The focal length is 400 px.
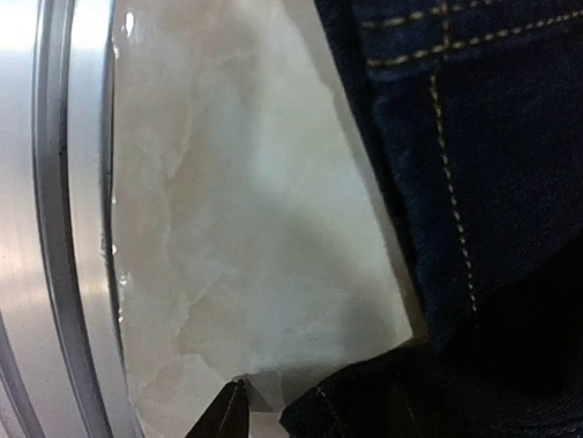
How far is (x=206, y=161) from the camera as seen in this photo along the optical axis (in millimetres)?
76

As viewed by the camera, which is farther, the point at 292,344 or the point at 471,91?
the point at 292,344

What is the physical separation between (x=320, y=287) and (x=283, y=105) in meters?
0.04

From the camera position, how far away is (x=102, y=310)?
8.7 cm

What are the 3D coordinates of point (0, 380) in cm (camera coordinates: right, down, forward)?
(-9.5, 5.4, 9.7)

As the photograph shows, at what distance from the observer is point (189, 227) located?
80 mm

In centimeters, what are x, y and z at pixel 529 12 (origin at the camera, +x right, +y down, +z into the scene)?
(4.7, -4.0, 6.0)

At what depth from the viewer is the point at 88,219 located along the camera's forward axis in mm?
79

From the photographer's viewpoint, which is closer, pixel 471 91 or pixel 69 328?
pixel 471 91

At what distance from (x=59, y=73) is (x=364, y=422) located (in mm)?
108

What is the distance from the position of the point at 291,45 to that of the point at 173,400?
0.09 meters

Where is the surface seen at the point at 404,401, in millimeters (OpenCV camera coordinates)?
(24, 41, 78)

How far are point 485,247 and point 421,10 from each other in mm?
49

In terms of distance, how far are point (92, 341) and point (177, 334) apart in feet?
0.08

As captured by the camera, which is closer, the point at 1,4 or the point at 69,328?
the point at 1,4

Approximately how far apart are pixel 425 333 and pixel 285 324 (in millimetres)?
35

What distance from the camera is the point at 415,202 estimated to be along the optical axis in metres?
0.07

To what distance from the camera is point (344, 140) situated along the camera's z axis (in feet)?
0.24

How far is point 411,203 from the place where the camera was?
0.07 meters

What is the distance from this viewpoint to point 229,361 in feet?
0.30

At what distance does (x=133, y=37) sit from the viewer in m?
0.07
